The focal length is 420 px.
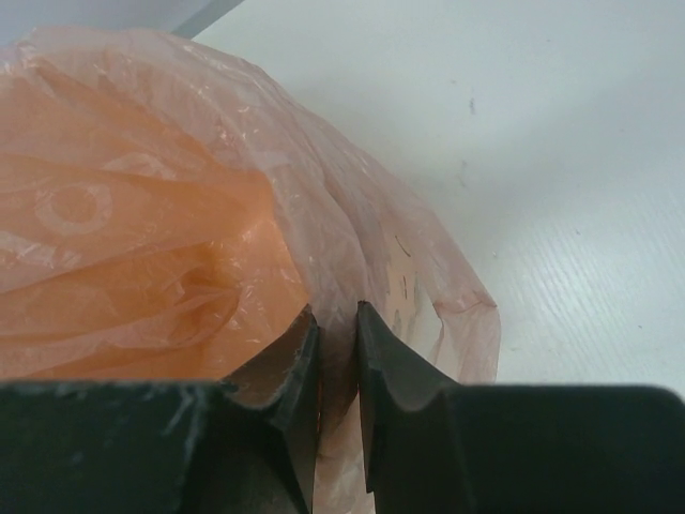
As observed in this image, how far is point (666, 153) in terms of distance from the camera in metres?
0.29

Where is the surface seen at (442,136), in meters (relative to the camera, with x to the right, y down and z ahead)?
(0.082, -0.103, 0.347)

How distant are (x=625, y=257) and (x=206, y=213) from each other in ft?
0.97

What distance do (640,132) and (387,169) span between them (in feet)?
0.61

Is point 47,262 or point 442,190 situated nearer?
point 47,262

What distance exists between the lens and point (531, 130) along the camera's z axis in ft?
1.06

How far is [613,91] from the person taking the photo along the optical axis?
0.990ft

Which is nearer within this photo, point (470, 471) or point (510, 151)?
point (470, 471)

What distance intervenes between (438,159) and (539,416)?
0.34 m

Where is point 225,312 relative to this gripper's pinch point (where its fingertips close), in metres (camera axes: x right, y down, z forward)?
(-0.082, 0.019, 0.144)

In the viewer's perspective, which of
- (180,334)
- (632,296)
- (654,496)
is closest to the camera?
(654,496)

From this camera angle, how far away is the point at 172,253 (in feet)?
0.85

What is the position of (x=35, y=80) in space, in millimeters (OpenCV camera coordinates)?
(-130, -75, 174)

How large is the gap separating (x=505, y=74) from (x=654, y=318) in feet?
0.70

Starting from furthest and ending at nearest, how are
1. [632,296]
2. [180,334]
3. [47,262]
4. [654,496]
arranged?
[632,296] > [180,334] > [47,262] > [654,496]

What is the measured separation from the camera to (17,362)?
202 mm

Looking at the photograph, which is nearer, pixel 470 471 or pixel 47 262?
pixel 470 471

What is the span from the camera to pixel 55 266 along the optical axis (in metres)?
0.21

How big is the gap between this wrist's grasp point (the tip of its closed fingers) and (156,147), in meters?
0.14

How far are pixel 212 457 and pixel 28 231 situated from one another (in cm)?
22.4

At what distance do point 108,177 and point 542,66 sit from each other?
12.30 inches

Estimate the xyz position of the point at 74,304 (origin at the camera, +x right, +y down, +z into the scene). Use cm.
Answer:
(-14.3, 2.4, 21.9)

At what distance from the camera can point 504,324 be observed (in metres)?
0.33

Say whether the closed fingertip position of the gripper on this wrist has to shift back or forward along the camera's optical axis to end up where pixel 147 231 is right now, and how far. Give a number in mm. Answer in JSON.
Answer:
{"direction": "forward", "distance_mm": 90}

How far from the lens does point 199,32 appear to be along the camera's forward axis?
437 mm

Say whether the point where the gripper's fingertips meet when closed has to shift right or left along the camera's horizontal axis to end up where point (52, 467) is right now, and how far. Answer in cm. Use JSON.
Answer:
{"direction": "left", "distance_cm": 2.0}

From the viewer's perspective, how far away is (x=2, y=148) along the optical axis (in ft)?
0.61
